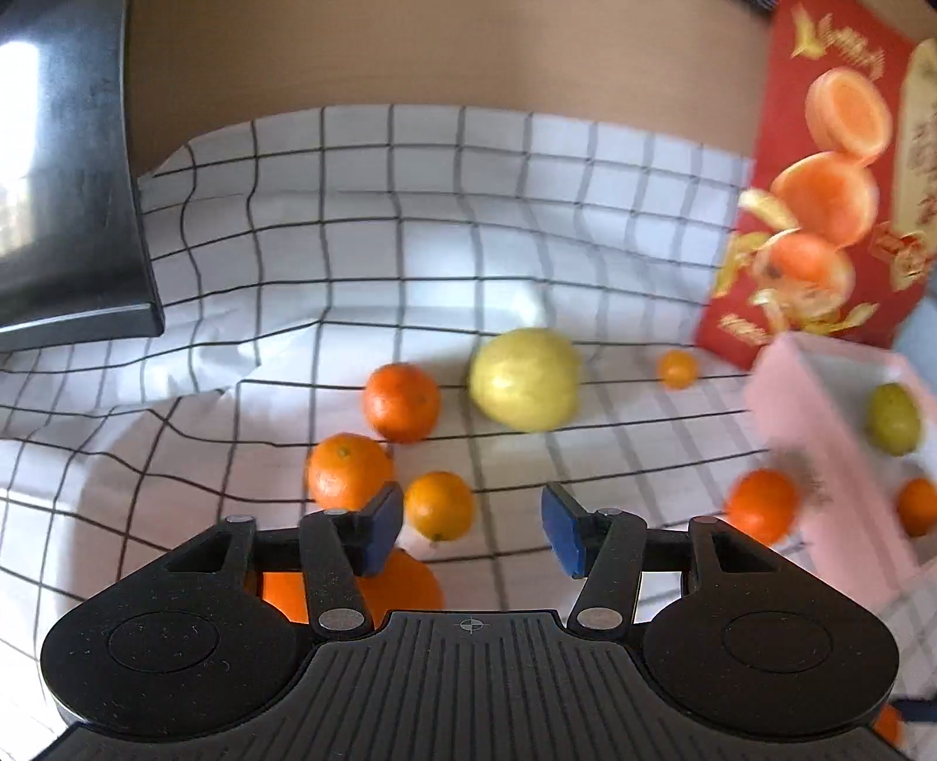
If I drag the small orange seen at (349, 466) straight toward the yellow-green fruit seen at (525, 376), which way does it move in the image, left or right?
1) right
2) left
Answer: 1
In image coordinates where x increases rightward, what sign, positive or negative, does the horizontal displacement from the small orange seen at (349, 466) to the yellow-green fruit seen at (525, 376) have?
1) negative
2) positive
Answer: 2
